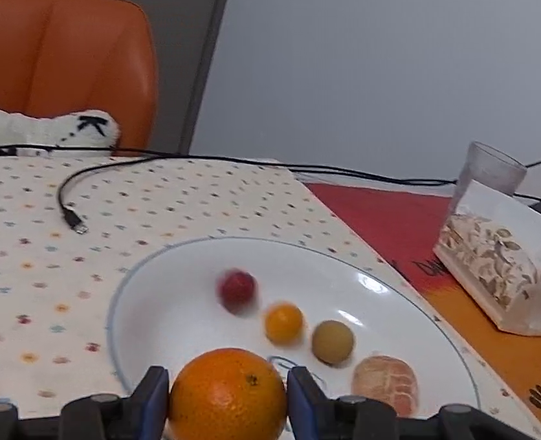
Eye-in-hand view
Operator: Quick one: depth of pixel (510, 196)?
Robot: Pixel (510, 196) sits about 50.8 cm away.
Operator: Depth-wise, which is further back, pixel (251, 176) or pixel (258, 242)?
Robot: Looks like pixel (251, 176).
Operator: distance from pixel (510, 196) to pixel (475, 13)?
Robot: Somewhere around 55.3 cm.
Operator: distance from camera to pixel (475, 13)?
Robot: It's roughly 86.3 cm from the lens.
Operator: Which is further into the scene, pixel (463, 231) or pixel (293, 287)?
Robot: Probably pixel (463, 231).
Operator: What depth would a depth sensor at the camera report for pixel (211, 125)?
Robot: Roughly 174.3 cm.
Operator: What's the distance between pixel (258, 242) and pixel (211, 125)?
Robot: About 148.0 cm apart.
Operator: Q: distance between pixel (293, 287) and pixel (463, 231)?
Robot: Best guess: 24.6 cm.
